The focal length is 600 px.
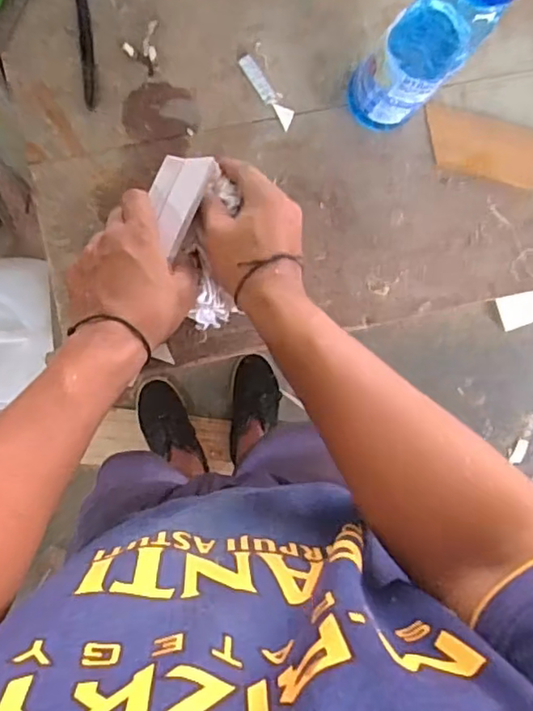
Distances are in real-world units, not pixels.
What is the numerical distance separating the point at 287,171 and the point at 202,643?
1.280 feet

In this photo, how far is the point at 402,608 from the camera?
0.307m

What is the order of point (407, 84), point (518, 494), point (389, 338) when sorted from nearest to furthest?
1. point (518, 494)
2. point (407, 84)
3. point (389, 338)

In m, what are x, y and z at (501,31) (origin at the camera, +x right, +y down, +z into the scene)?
(0.215, -0.298, 0.548)

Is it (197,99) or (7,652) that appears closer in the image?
(7,652)

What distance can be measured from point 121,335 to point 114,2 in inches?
12.13

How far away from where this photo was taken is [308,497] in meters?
0.444

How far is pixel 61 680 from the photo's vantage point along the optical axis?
242 mm

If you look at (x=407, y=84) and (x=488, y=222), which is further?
(x=488, y=222)

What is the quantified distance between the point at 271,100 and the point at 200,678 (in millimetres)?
449

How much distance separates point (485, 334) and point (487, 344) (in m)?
0.023

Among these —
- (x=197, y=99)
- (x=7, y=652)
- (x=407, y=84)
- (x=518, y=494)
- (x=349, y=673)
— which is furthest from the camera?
(x=197, y=99)

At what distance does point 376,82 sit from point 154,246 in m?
0.219

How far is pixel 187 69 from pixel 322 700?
47.7 centimetres

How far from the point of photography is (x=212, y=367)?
1293mm

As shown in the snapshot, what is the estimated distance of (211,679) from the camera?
0.807ft

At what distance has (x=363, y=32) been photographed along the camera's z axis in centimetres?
53.0

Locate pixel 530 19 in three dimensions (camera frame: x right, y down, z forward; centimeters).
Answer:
(24.5, -31.3, 55.4)

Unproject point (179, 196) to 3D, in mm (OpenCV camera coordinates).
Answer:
(-67, -122, 448)

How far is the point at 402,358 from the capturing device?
142.8 cm

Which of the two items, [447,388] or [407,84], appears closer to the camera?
[407,84]

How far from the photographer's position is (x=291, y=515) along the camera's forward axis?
1.347 feet

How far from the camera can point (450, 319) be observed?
1.423m
